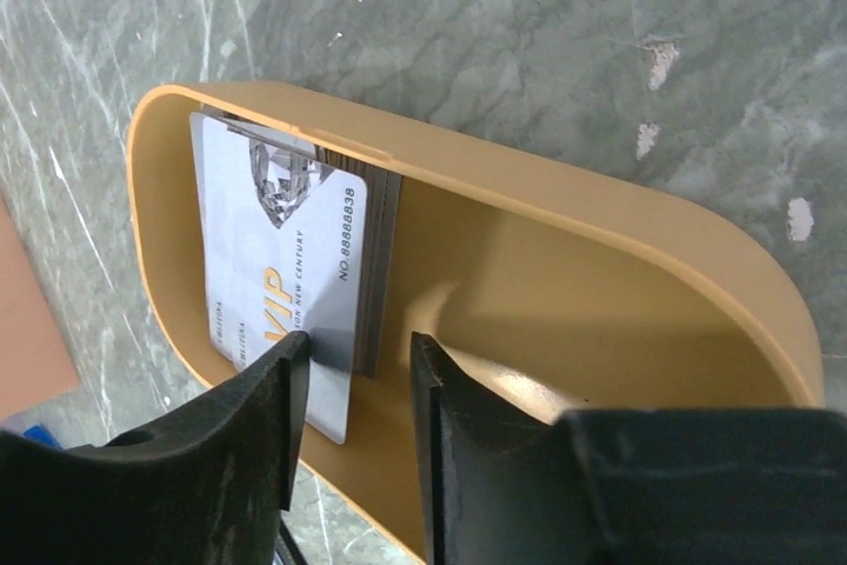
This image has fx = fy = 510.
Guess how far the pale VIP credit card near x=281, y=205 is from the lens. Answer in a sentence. The distance from the camera to the pale VIP credit card near x=281, y=205 is 13.7 centimeters.
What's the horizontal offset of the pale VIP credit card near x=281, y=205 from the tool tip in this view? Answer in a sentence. Centering the tool tip on the pale VIP credit card near x=281, y=205 calls for a sideways translation of 2.1 centimeters to the left.
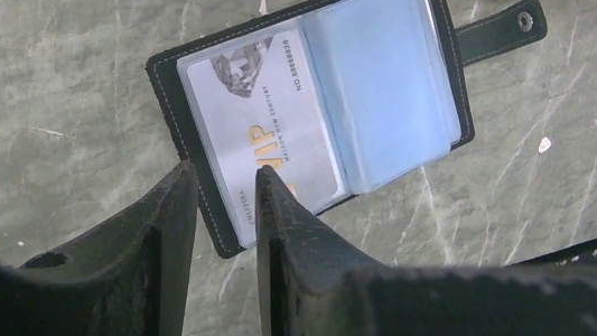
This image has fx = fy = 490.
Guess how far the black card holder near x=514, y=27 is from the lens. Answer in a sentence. The distance from the camera to the black card holder near x=514, y=27 is 27.3 centimeters.
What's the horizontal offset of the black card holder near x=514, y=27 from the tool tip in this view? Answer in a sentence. Centering the tool tip on the black card holder near x=514, y=27 calls for a sideways translation of 15.8 centimeters to the right.
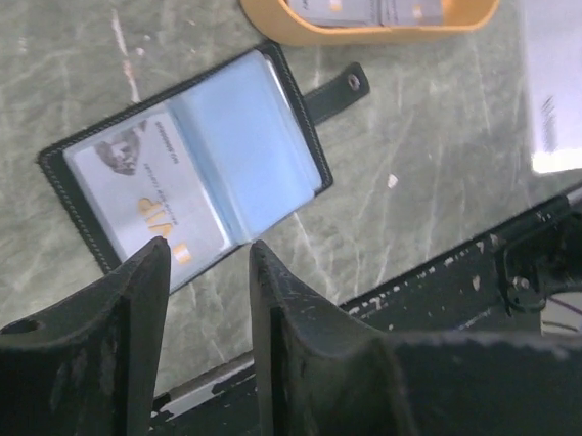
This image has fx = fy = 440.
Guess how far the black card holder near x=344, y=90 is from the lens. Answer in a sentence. The distance from the camera to the black card holder near x=344, y=90 is 30.2 centimeters.
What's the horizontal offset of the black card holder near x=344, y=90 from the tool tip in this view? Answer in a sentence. Centering the tool tip on the black card holder near x=344, y=90 calls for a sideways translation of 8.5 centimeters to the right.
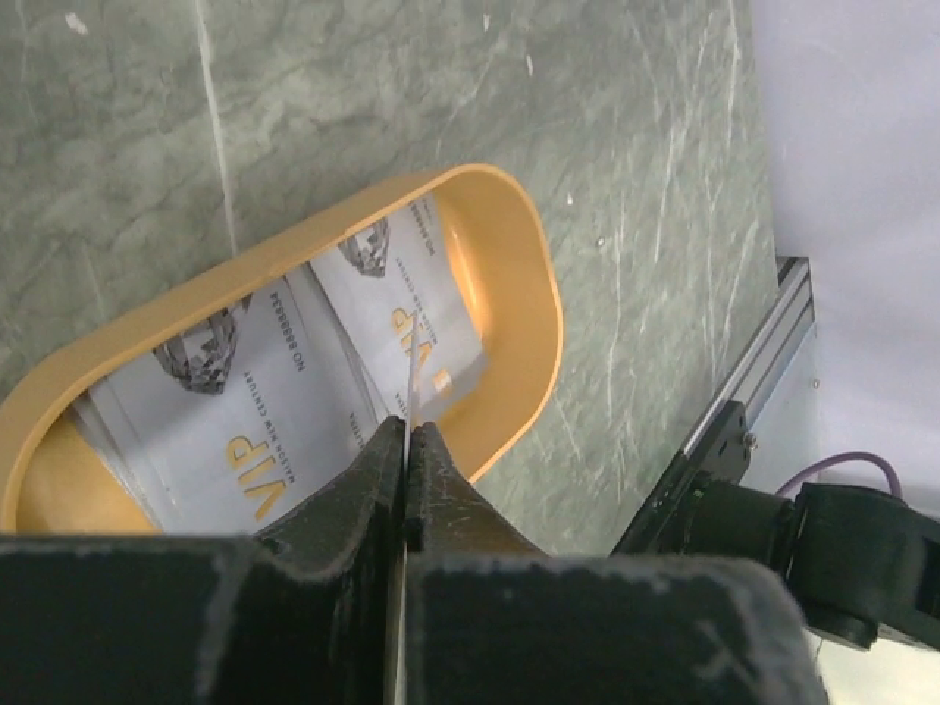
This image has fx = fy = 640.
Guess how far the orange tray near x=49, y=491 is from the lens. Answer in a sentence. The distance from the camera to the orange tray near x=49, y=491 is 15.3 centimeters.
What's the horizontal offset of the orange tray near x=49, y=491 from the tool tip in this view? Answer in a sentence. Centering the tool tip on the orange tray near x=49, y=491 calls for a sideways translation of 8.9 centimeters to the left.
